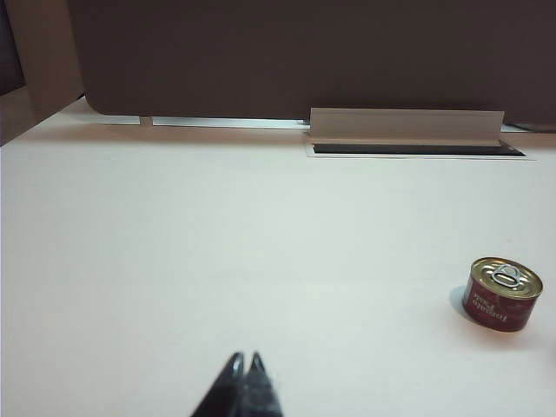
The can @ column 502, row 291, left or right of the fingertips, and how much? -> right: 0.182 metres
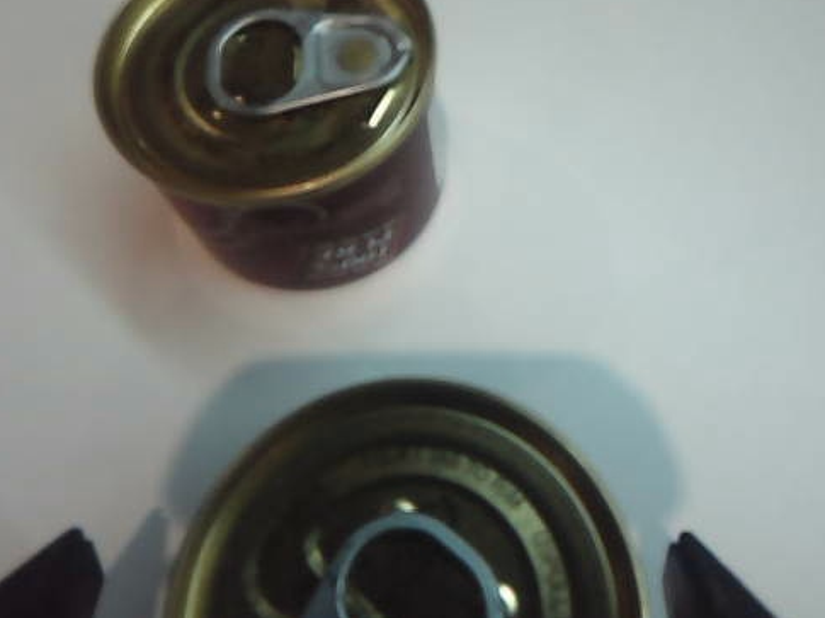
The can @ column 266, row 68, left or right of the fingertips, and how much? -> left: 0.023 metres
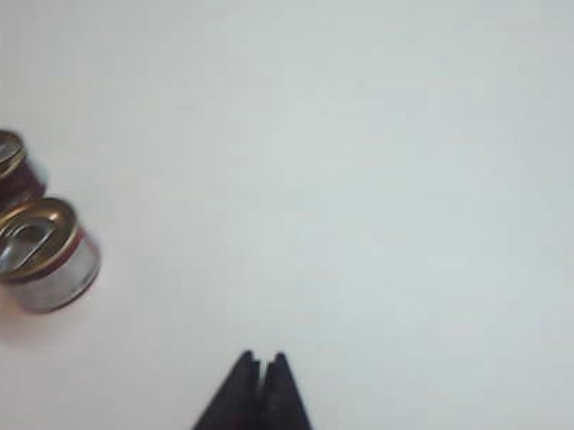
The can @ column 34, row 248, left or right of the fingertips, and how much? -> left: 0.150 metres
